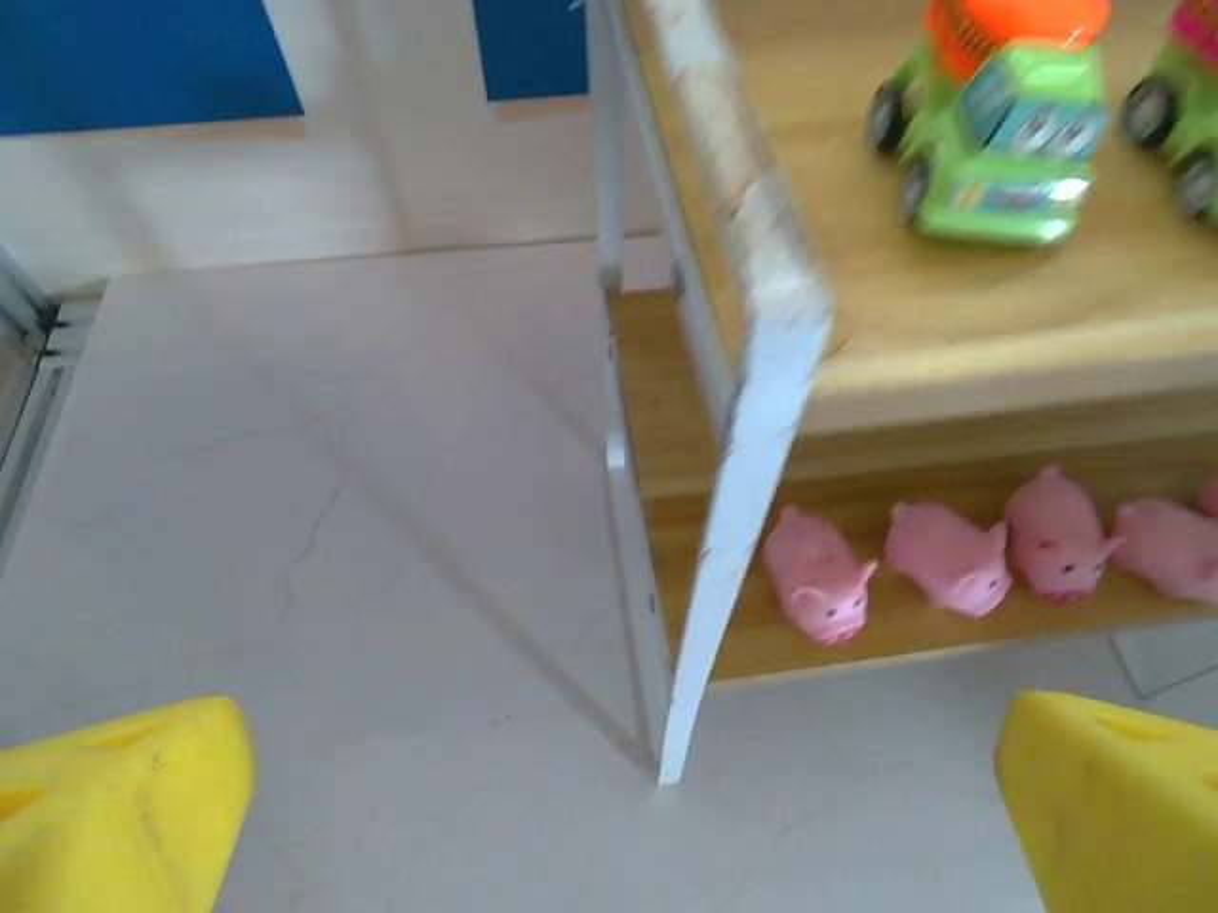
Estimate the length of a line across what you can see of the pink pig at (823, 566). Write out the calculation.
True span ≈ 3.4 cm
Edge pixels: (784, 612), (845, 542)
Span in the image = √((845 − 784)² + (612 − 542)²) = 93 px
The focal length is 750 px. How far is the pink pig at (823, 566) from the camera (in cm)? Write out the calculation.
Depth = focal length × true span ÷ span in the image = 750 × 3.4 ÷ 93 = 27.4 cm
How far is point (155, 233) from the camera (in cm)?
57.4
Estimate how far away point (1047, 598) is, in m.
0.279
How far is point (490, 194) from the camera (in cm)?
58.2
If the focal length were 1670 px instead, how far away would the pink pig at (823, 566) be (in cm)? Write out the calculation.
Depth = focal length × true span ÷ span in the image = 1670 × 3.4 ÷ 93 = 61.1 cm
